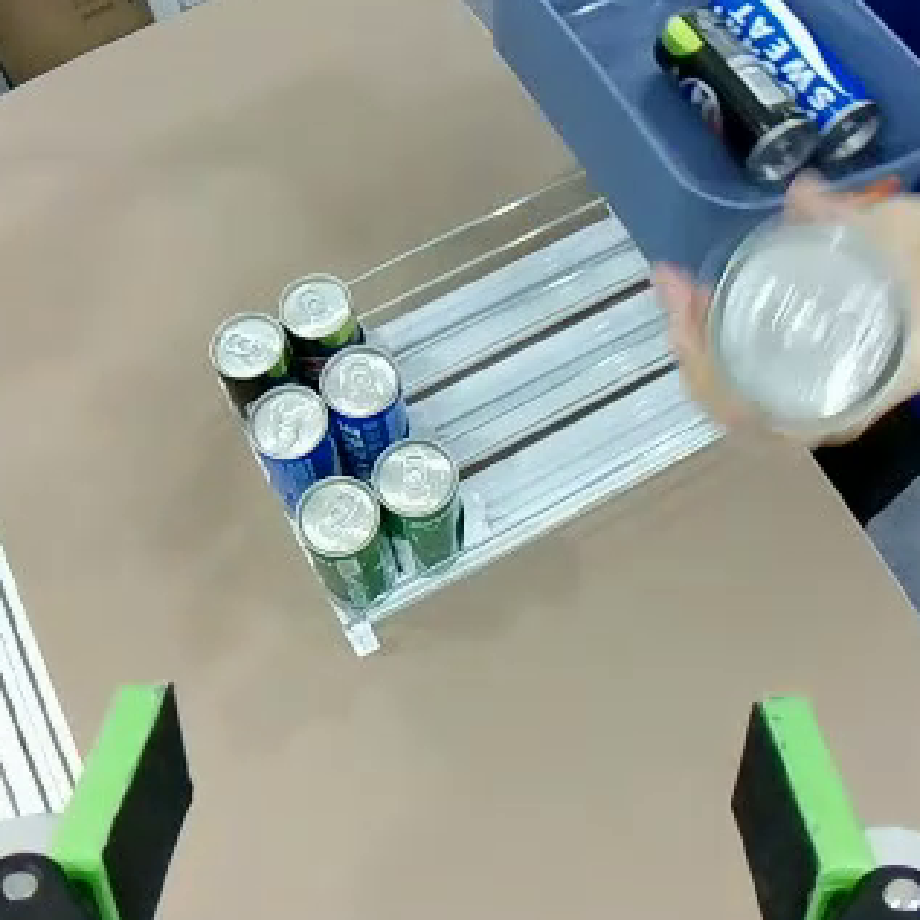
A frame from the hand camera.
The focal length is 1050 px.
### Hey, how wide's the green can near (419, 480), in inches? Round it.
2 inches or so.

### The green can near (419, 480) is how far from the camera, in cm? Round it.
About 64 centimetres from the camera.

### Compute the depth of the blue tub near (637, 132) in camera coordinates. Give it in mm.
Depth: 552 millimetres.

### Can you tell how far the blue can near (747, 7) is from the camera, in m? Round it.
The blue can near (747, 7) sits about 0.60 metres away.

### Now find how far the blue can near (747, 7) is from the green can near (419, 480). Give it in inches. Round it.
Just about 14 inches.

